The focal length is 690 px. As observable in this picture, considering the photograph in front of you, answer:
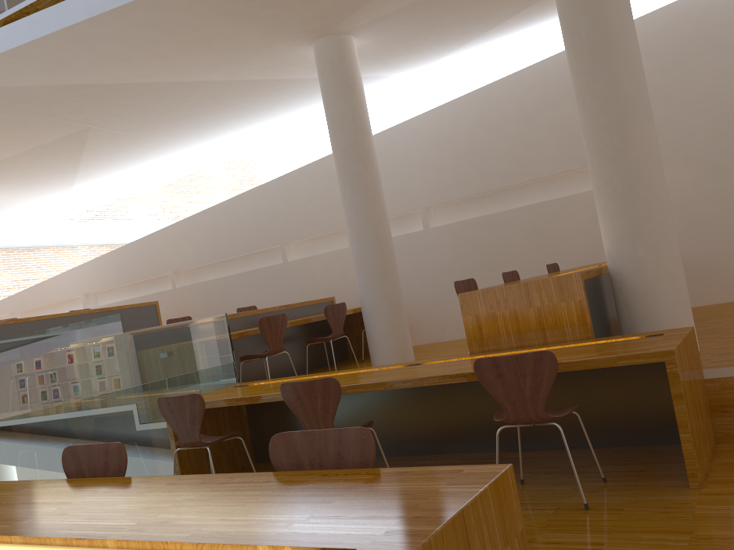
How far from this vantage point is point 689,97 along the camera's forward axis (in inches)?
271

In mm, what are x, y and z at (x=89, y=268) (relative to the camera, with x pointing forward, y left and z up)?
(11681, 4686, 106)

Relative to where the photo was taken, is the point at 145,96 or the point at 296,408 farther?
the point at 145,96

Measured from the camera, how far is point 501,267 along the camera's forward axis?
314 inches

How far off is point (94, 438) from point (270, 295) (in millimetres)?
5532

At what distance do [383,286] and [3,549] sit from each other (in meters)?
5.01

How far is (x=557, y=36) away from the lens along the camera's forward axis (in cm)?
761

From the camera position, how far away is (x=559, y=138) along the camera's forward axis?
7554mm

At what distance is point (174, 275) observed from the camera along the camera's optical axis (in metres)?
10.7

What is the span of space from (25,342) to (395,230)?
450 cm

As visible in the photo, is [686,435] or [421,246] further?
[421,246]

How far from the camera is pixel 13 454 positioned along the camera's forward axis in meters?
3.85

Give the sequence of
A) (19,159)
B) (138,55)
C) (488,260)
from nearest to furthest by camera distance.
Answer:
(138,55), (488,260), (19,159)

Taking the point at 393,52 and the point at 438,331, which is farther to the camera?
the point at 438,331

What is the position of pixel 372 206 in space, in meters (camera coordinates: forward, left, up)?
(6.70, -0.06, 0.66)

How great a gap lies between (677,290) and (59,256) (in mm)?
10929

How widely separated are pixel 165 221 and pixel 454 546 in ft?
33.4

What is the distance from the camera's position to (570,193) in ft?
25.4

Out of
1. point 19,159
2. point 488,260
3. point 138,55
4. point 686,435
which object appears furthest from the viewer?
point 19,159

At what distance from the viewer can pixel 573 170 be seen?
24.7 feet

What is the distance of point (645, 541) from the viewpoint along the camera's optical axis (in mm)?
2539

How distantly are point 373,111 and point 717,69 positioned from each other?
3.91 m

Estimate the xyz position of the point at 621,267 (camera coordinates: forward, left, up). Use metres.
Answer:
(4.24, -1.55, 0.04)
